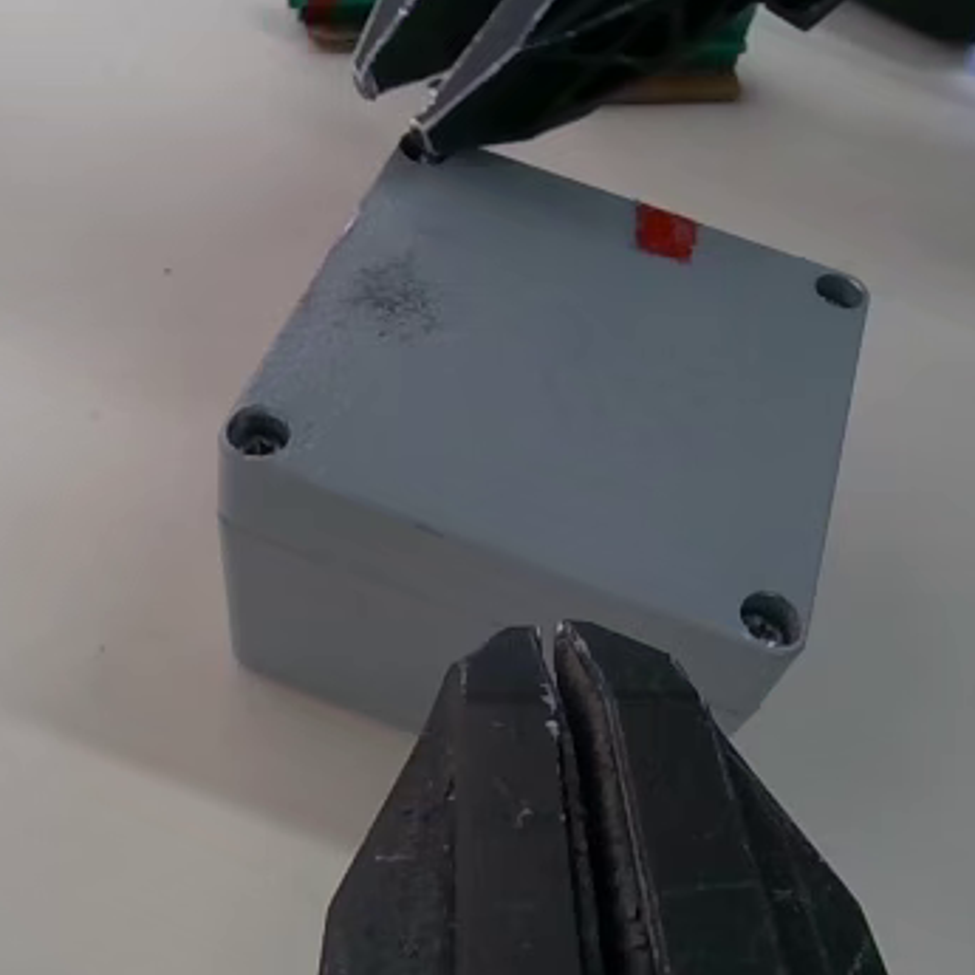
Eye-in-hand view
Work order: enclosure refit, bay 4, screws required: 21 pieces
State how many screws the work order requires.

The work order requires 21 screws.

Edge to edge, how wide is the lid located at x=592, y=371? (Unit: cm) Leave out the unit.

7.4

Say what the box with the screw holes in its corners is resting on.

The box is resting on a pale, flat surface.

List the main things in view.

Grey box, black gripper jaws, red mark, green objects, pale surface

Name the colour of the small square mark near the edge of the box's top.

The small square mark is red.

